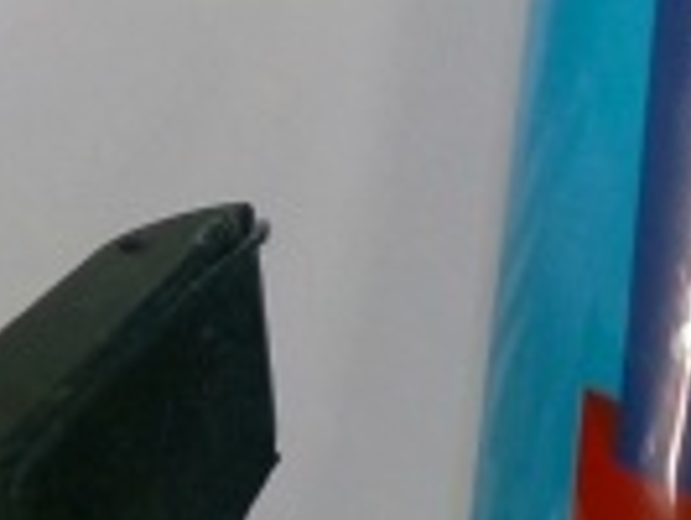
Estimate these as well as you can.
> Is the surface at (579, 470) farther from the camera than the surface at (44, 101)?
no
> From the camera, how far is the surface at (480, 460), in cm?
about 12.1 cm
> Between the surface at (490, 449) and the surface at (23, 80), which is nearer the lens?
the surface at (490, 449)
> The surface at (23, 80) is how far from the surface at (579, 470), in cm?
about 13.4 cm
